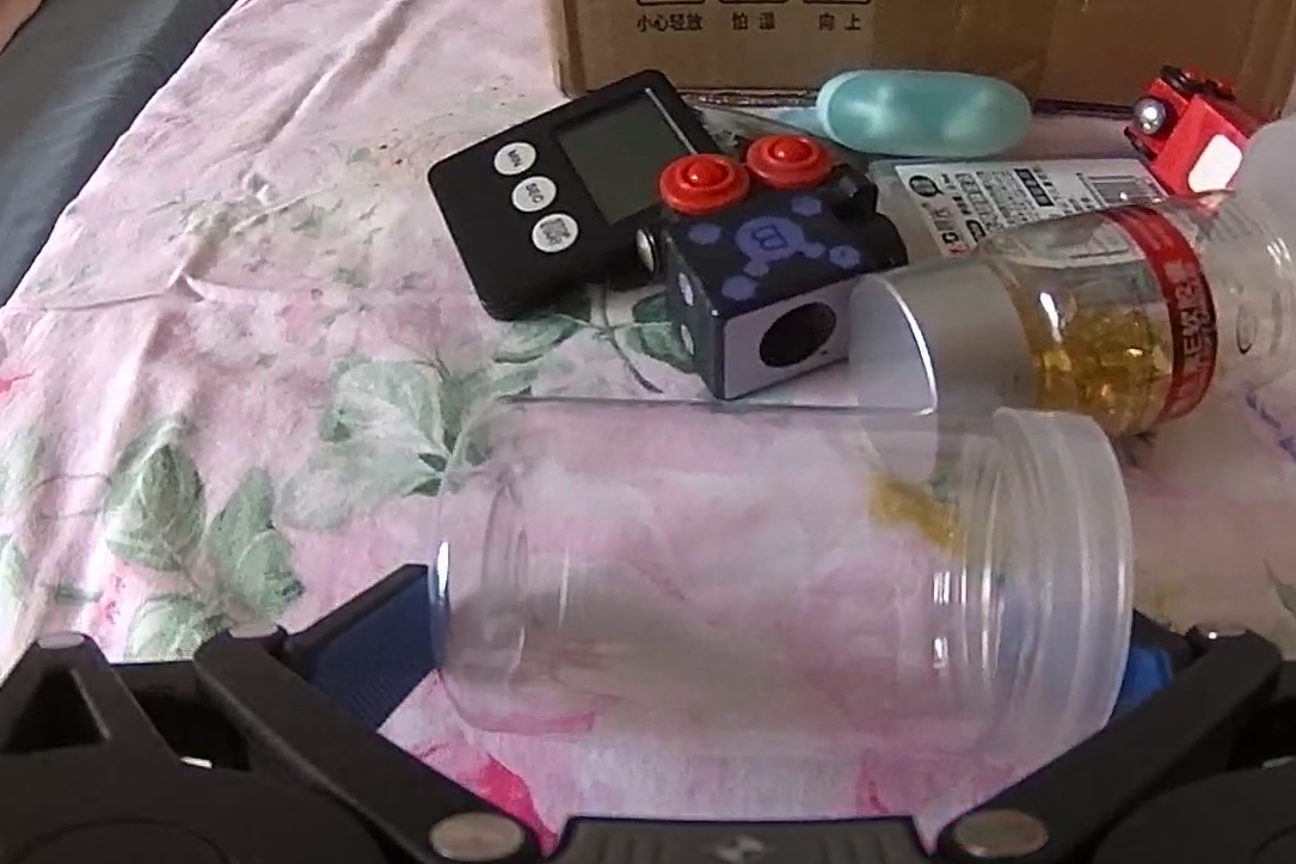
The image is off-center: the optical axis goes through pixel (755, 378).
camera frame is x right, y down, z forward. where is the red toy car, in cm?
Answer:
[12.6, -6.5, 21.9]
Roughly where is the black timer relative to the camera, in cm? Use x right, y down, z forward for the axes and give x, y, z.
Answer:
[-4.6, -3.8, 20.9]
